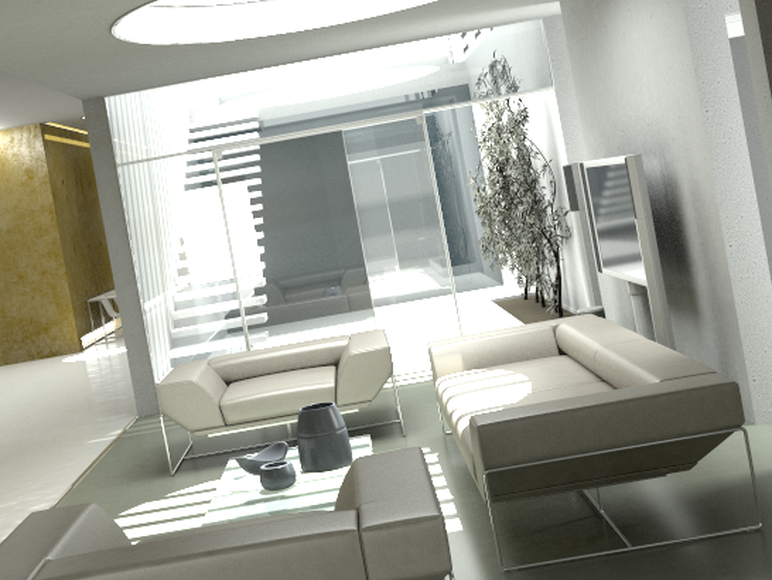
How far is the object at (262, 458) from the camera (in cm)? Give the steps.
Opposite edges: (239, 464), (288, 445)
Physical span ≈ 26.8 cm
Span in the image = √((288 - 239)² + (464 - 445)²) = 53 px
Focal length ≈ 1250 px
Depth = focal length · physical span / span in the image = 1250 · 26.8 / 53 = 632.1 cm
